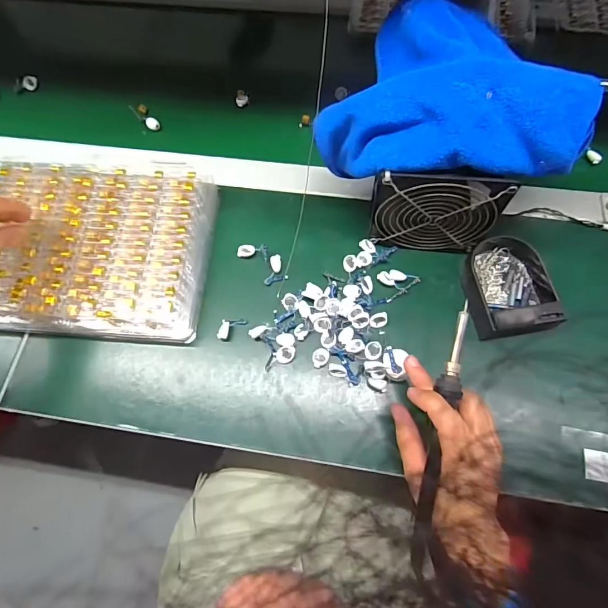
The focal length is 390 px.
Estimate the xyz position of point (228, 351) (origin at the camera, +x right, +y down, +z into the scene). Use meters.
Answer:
(-0.079, 0.051, 0.414)

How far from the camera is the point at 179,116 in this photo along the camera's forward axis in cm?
129.9

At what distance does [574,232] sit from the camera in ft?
1.528

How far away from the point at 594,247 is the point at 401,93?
0.312 m

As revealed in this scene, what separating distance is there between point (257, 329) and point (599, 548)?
0.510 m

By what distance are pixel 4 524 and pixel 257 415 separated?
0.893 metres

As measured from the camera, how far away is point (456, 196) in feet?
1.167

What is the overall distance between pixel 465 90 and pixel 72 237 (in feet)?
1.327

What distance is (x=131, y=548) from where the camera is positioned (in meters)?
0.998

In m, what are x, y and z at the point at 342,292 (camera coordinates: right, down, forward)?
(0.042, -0.013, 0.424)

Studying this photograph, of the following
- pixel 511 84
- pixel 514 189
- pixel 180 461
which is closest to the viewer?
pixel 511 84

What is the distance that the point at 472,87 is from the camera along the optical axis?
0.290 metres

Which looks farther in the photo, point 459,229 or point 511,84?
point 459,229

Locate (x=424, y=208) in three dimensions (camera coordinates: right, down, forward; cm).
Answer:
(11.6, -9.1, 37.4)

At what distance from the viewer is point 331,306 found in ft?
1.345

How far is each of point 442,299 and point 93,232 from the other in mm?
382

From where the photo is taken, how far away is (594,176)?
495 mm

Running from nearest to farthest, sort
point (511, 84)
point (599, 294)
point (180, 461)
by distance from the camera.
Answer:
point (511, 84)
point (599, 294)
point (180, 461)

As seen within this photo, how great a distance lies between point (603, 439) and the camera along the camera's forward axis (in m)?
0.442

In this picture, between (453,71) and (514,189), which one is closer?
(453,71)

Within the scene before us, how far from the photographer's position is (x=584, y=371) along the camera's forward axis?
1.548 feet

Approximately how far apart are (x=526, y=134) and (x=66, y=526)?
1198 millimetres

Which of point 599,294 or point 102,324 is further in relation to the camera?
point 599,294
